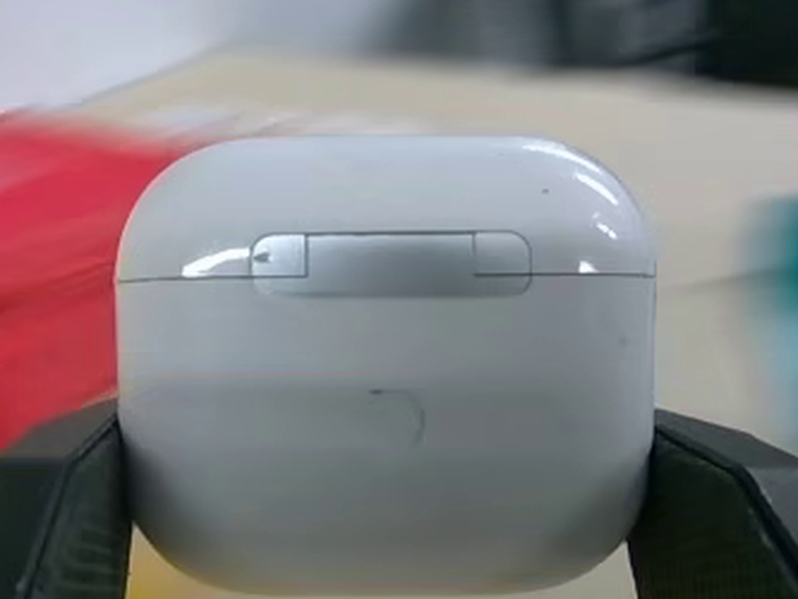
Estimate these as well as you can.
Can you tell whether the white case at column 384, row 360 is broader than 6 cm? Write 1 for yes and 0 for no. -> 0
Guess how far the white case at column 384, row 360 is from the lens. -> 8.2 cm
